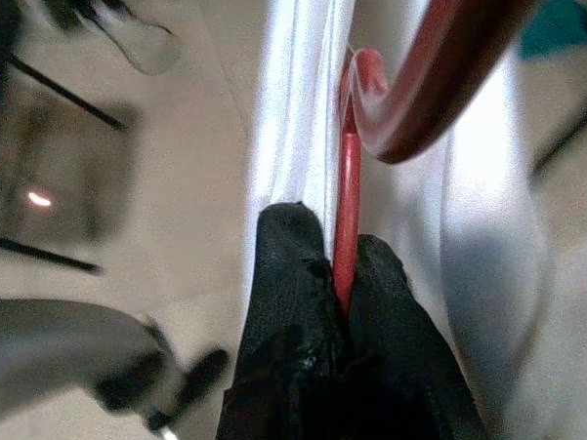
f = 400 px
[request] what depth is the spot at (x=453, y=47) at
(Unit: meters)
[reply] 0.06 meters.
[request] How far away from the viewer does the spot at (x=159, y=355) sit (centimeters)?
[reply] 49 centimeters.
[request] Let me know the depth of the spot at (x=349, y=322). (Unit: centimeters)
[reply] 7 centimeters.
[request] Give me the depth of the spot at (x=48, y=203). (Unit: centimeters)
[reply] 92 centimeters.
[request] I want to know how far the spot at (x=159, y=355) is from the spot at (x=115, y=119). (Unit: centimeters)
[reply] 73 centimeters.
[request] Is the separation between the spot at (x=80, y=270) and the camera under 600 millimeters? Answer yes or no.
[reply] No.
